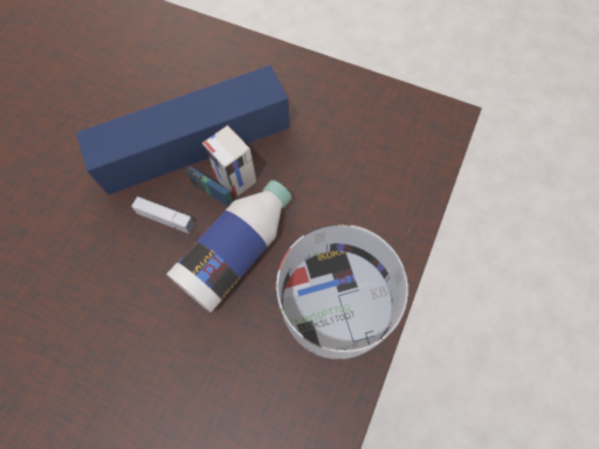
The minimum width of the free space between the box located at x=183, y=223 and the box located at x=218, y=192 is 1.5 inches.
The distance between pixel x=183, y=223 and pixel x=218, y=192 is 2.0 inches.
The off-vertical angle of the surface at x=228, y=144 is 90°.
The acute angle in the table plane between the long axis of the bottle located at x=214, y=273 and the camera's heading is 40°.
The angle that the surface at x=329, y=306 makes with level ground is 0°.
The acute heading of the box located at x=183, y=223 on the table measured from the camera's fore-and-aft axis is 67°.
